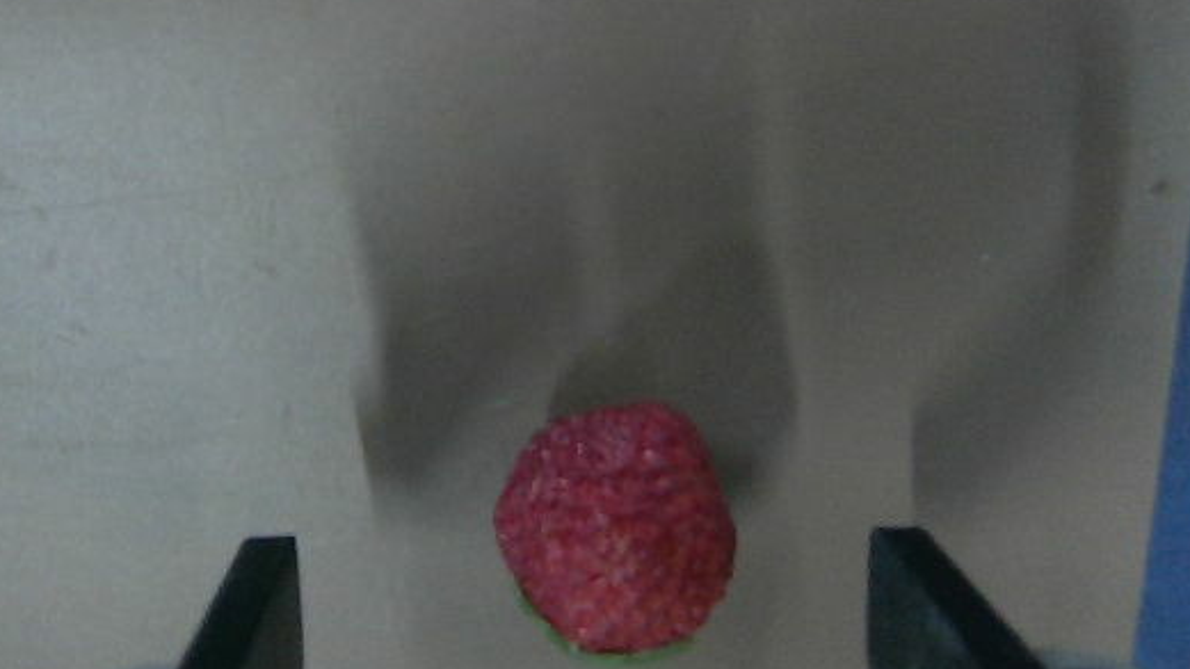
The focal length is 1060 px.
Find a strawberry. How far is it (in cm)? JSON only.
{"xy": [615, 528], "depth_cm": 13.3}
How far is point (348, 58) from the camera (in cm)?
14.3
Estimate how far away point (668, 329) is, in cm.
15.5
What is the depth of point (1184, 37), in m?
0.14
